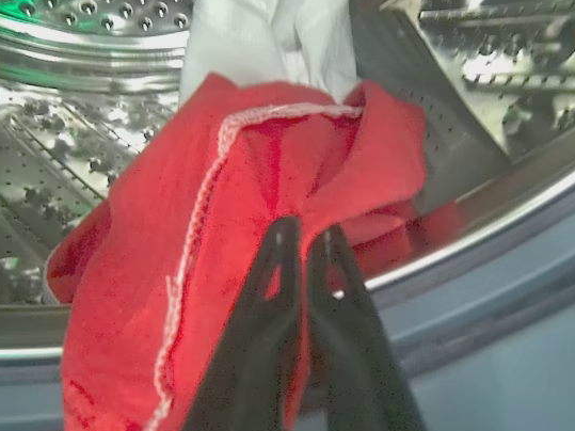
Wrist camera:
How far is the spot at pixel column 526, row 268 from me, looking through this camera? 15.8 centimetres
If I'm looking through this camera, how far away is the spot at pixel column 488, row 304? 16.1 centimetres
camera distance: the spot at pixel column 497, row 338 less than the spot at pixel column 45, row 392? yes
How far into the scene is the spot at pixel column 29, row 392, counting from the camera? 17.8 centimetres
Work out how far the spot at pixel column 452, row 265 is from the camera's viewpoint. 17.1 centimetres
Tell me the distance from the camera to the spot at pixel column 428, row 341. 16.7 centimetres
Measure how far the spot at pixel column 452, row 265 and the spot at pixel column 428, row 341 are from each other. 2.5 centimetres
